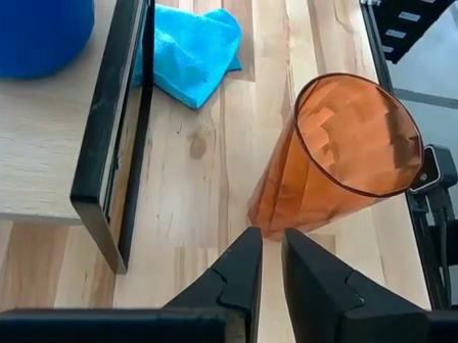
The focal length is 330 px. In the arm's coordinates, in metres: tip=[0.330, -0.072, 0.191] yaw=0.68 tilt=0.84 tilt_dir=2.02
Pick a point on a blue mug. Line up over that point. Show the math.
Blue mug: at (9, 39)
Spot straight below the gripper: (201, 310)
Offset right in the picture ≈ -0.114 m
Offset up in the picture ≈ 0.093 m
Picture right, in the arm's axes = (cos(yaw), sin(yaw)) = (cos(0.68), sin(0.68)) = (0.778, 0.629)
Picture up, in the arm's axes = (-sin(yaw), cos(yaw)) = (-0.629, 0.778)
Move = offset right · picture right + offset up · picture up = -0.114 · (0.778, 0.629) + 0.093 · (-0.629, 0.778) = (-0.147, 0.001) m
Target = tip + move = (0.330, -0.072) + (-0.147, 0.001) = (0.183, -0.071) m
Distance to move = √((-0.147)² + 0.001²) = 0.147 m
Lined up already (within 0.02 m)? 0.147 ≥ 0.02, so no
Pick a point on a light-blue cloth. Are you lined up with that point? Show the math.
Light-blue cloth: at (197, 40)
Spot straight below the gripper: (201, 310)
Offset right in the picture ≈ -0.025 m
Offset up in the picture ≈ 0.302 m
Picture right, in the arm's axes = (cos(yaw), sin(yaw)) = (cos(0.68), sin(0.68)) = (0.778, 0.629)
Picture up, in the arm's axes = (-sin(yaw), cos(yaw)) = (-0.629, 0.778)
Move = offset right · picture right + offset up · picture up = -0.025 · (0.778, 0.629) + 0.302 · (-0.629, 0.778) = (-0.209, 0.219) m
Target = tip + move = (0.330, -0.072) + (-0.209, 0.219) = (0.121, 0.147) m
Distance to move = √((-0.209)² + 0.219²) = 0.303 m
Lined up (within 0.02 m)? 0.303 ≥ 0.02, so no
